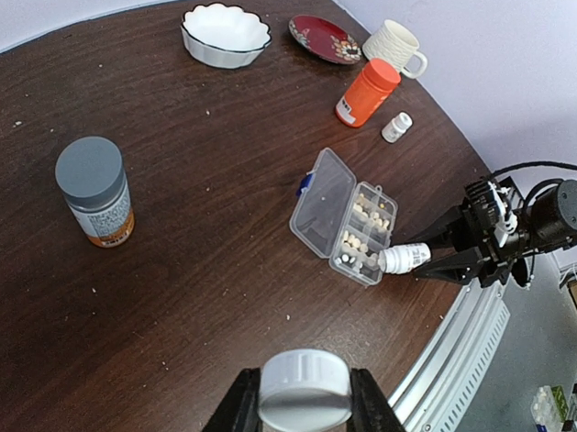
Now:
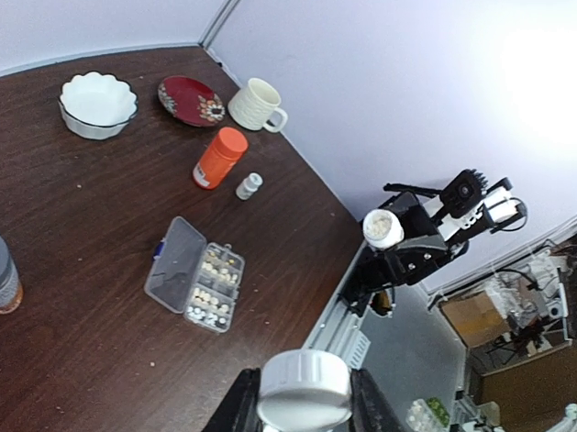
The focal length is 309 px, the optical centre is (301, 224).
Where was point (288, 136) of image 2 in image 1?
[425, 84]
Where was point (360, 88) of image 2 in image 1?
[499, 35]
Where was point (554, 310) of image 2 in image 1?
out of view
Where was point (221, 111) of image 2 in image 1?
[357, 52]
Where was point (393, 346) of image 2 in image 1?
[529, 322]
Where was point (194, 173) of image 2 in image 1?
[338, 108]
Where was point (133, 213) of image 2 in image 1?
[272, 144]
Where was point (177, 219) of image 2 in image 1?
[325, 151]
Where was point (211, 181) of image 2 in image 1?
[357, 117]
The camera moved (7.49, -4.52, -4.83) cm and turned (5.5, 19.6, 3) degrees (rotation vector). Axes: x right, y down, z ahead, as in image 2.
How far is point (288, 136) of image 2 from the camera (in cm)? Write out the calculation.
In image 1: (425, 84)
Lens distortion: too large to triangulate
Depth ≈ 83.3 cm
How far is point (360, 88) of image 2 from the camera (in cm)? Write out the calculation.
In image 1: (499, 35)
Lens distortion: too large to triangulate
Depth ≈ 69.3 cm
